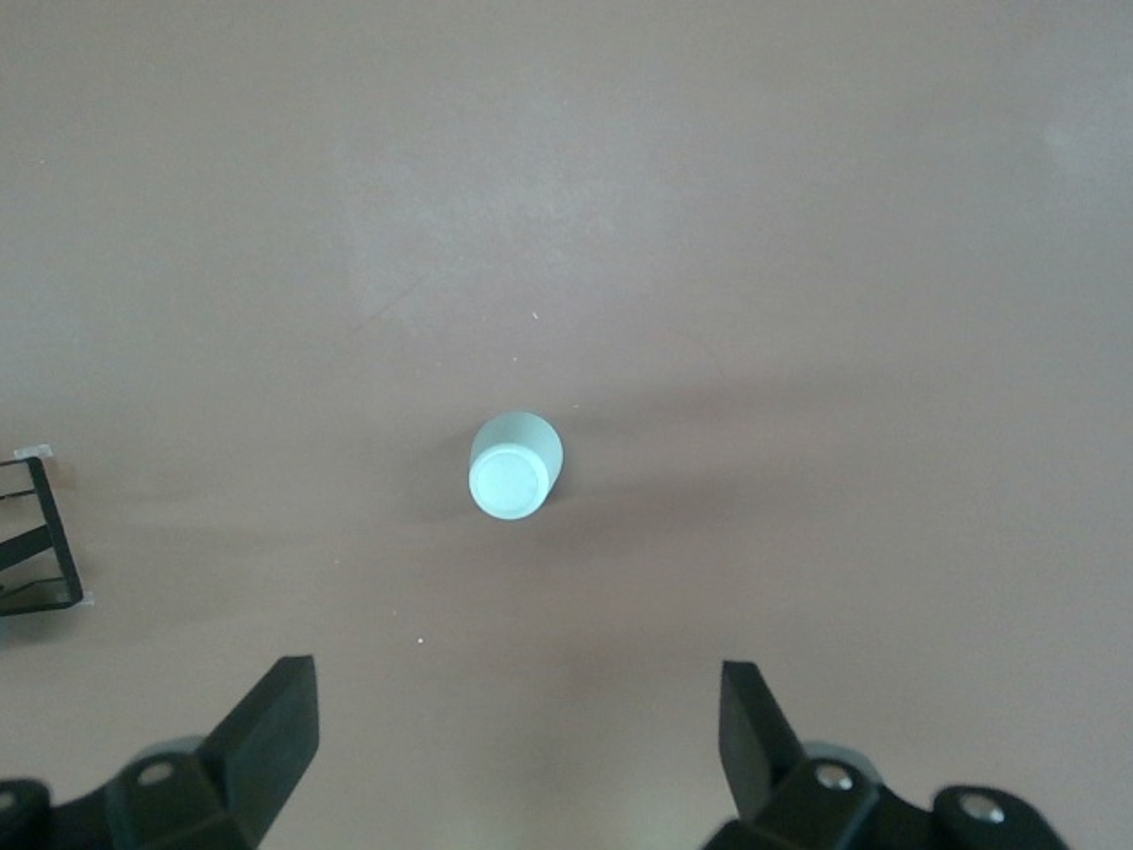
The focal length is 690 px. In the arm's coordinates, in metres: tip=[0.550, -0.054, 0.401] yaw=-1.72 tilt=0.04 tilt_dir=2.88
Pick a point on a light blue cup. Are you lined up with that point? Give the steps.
Light blue cup: at (517, 447)
Going straight down, the gripper lands at: (555, 421)
Error right in the image ~ -0.025 m
Error up in the image ~ -0.006 m
Image right, in the arm's axes = (cos(yaw), sin(yaw)) = (cos(-1.72), sin(-1.72)) = (-0.149, -0.989)
Image up, in the arm's axes = (-sin(yaw), cos(yaw)) = (0.989, -0.149)
Move = error right * image right + error up * image up = -0.025 * (-0.149, -0.989) + (-0.006) * (0.989, -0.149) = (-0.002, 0.026) m
Target = tip + move = (0.550, -0.054) + (-0.002, 0.026) = (0.548, -0.028) m
Length of the move = sqrt((-0.002)**2 + 0.026**2) = 0.026 m
Lined up (within 0.02 m)? 0.026 >= 0.02, so no
